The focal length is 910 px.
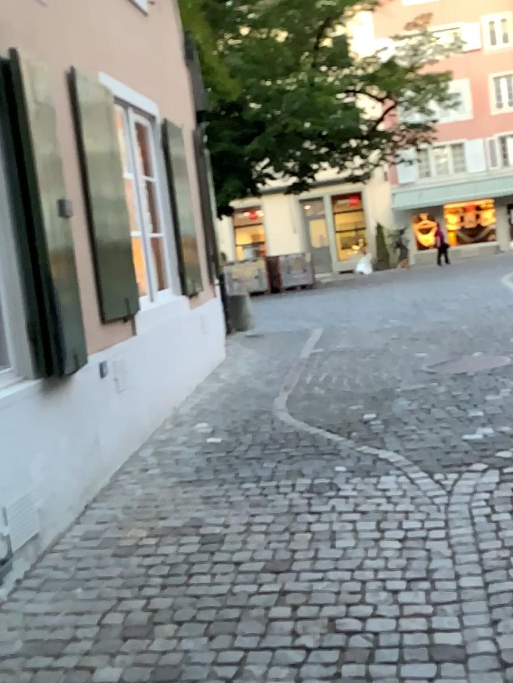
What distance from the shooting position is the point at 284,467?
502cm

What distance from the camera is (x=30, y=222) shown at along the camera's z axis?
13.9 ft

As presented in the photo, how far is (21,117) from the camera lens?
4176 mm

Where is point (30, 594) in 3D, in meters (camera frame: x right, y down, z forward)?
(-0.87, 0.97, 3.61)

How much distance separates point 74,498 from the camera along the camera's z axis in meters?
4.61

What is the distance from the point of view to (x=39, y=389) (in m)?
4.28

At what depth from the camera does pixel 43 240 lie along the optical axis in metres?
4.33

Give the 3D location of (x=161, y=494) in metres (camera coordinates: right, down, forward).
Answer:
(-0.49, 0.78, 4.78)

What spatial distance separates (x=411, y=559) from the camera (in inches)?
140

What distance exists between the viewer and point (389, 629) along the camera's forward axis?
3.02 meters

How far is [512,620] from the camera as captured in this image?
2960mm

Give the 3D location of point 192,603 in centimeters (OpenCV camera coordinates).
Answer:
(-23, 94, 337)
